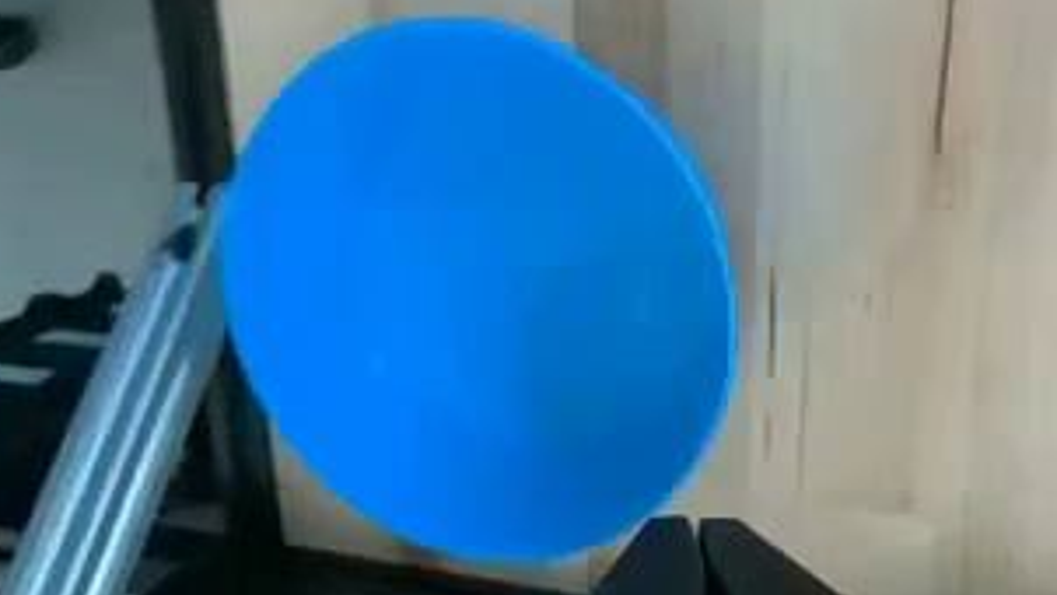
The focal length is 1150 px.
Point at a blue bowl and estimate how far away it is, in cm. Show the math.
Position in the image: (470, 239)
Opposite edges: (282, 91), (678, 487)
Size in pixels = √((678 − 282)² + (487 − 91)²) = 560 px
True size ≈ 12.1 cm
Distance = focal length × true size / size in pixels = 1150 × 12.1 / 560 = 24.8 cm
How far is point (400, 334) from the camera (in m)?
0.277
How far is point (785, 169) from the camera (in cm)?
25.6
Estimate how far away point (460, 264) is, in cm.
27.3
